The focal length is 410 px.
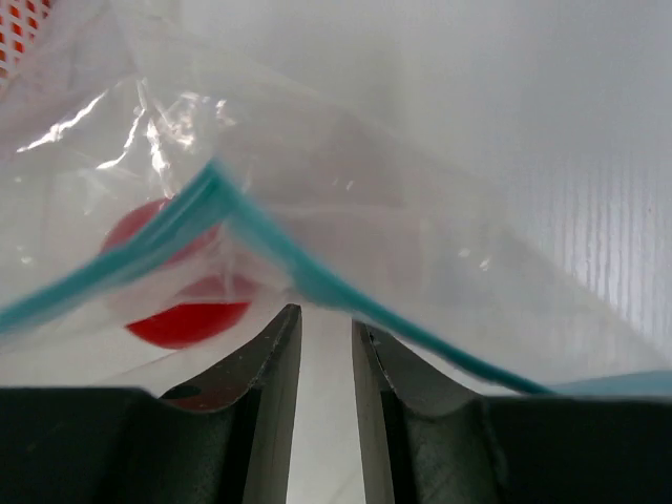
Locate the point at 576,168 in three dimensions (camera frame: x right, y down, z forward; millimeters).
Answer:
(120, -43, 203)

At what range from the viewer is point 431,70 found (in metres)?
0.222

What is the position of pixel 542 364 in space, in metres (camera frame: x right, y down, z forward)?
(0.108, 0.057, 0.214)

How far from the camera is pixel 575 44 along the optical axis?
199 mm

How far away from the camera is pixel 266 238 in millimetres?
223

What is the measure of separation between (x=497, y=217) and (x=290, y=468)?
207 mm

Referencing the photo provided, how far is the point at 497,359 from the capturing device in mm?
220

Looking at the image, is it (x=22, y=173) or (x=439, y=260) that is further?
(x=22, y=173)

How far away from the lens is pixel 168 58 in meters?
0.264

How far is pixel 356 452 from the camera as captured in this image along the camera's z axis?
0.837 feet

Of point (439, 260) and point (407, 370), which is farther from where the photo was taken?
point (439, 260)

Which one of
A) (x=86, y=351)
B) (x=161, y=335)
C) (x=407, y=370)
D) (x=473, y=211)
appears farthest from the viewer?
(x=86, y=351)

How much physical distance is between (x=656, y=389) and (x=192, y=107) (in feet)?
0.970

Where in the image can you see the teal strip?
(305, 275)

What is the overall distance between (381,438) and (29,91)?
305 millimetres

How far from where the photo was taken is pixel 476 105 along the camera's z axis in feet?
0.708

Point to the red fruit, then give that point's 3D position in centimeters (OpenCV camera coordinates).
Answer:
(177, 315), at (-7.5, 2.8, 19.4)

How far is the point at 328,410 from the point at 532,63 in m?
0.227

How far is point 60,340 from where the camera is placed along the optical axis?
10.62 inches
